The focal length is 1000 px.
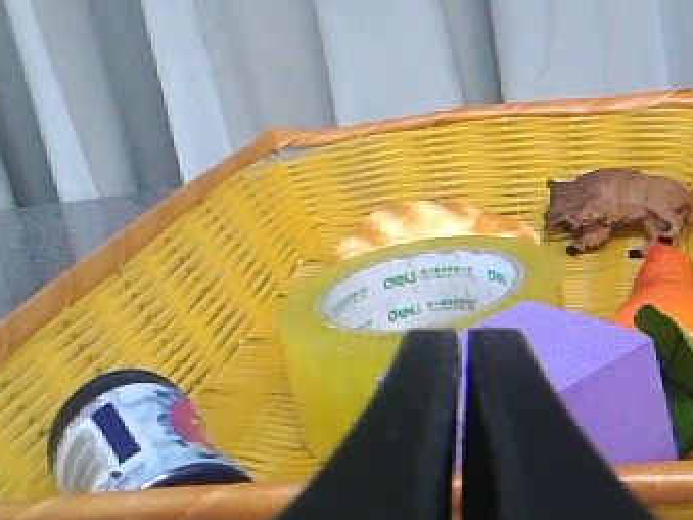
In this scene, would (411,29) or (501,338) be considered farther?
(411,29)

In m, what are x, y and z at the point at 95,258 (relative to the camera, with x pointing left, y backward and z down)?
(0.102, -0.432, -0.001)

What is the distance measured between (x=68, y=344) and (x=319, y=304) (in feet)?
0.31

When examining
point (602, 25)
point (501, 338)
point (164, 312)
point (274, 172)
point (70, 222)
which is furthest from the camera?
point (70, 222)

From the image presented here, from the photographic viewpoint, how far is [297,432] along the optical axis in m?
0.41

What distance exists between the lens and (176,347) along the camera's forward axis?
0.45 m

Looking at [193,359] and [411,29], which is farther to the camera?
[411,29]

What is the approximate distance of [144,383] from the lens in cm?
35.3

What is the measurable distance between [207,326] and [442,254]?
0.12 m

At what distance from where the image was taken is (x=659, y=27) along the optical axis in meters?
0.71

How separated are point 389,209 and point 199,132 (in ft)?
1.11

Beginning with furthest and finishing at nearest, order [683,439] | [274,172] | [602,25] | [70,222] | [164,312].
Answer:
[70,222] > [602,25] > [274,172] > [164,312] > [683,439]

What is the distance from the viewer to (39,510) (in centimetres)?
25.7

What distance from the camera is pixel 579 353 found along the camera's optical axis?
0.934ft

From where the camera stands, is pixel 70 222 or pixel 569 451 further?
pixel 70 222

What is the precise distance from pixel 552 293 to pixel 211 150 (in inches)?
19.53

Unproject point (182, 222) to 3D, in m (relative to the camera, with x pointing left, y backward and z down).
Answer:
(0.078, -0.495, -0.019)

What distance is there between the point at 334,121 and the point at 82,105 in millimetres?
201

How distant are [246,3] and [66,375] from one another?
1.515 feet

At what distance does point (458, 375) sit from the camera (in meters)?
0.10

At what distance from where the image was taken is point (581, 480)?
80 mm

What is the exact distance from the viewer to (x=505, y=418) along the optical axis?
9.0 cm

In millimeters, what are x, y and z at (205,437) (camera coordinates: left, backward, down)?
(43, -327, 54)
